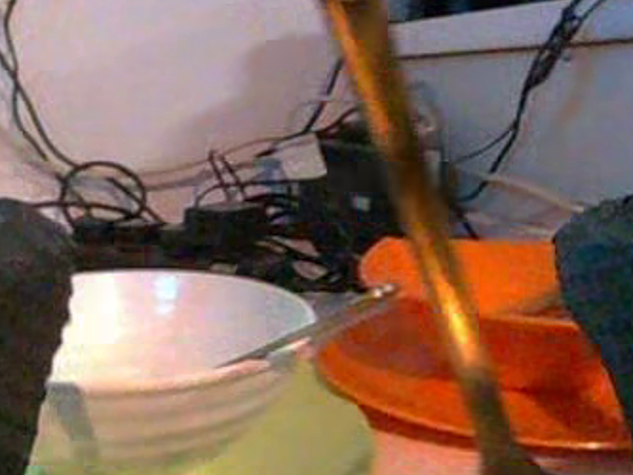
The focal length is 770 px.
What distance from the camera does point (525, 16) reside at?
63.8cm

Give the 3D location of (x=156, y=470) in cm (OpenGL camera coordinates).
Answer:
(-5.5, -8.0, -26.6)

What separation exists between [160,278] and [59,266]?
279 millimetres

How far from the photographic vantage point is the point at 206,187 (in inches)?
33.85

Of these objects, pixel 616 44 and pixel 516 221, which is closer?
pixel 616 44

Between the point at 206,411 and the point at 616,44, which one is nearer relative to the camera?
the point at 206,411

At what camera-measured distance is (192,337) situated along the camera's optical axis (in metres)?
0.340

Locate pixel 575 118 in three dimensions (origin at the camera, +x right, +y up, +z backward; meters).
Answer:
(0.207, 0.097, -0.624)

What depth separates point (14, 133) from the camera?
2.495ft

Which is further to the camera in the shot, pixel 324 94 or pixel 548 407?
pixel 324 94

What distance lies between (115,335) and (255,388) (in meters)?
0.108

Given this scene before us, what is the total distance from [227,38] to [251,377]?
0.644 metres

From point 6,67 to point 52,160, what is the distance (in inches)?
4.17

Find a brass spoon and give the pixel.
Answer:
[390, 97]

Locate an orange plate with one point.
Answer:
(537, 415)

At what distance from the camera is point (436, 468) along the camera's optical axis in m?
0.331

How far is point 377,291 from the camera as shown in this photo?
0.236 m

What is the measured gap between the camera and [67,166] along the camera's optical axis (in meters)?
0.791

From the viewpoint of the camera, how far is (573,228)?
0.346 ft
